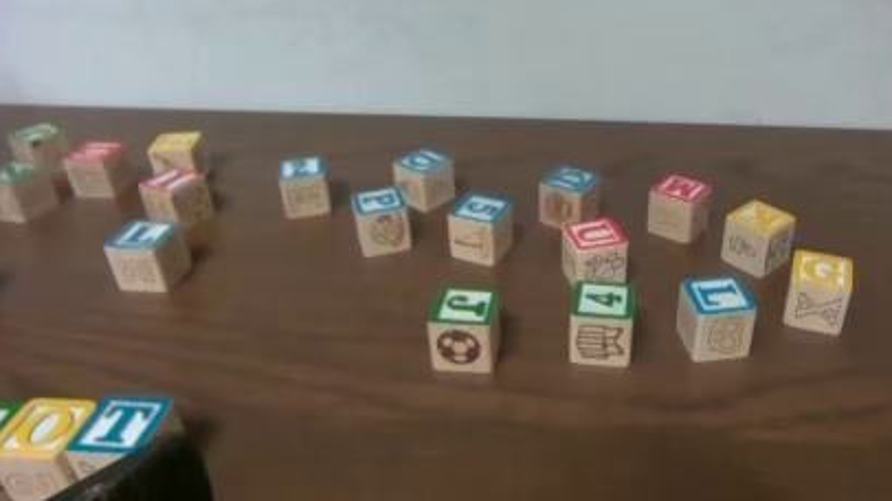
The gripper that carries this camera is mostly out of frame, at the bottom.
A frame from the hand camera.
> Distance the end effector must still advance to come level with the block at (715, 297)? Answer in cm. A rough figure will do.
24
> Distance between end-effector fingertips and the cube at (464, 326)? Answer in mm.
248
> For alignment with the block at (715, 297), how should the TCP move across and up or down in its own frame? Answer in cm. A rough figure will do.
8 right and 11 down
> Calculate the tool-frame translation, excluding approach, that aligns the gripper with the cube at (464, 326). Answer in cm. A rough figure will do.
4 left and 11 down
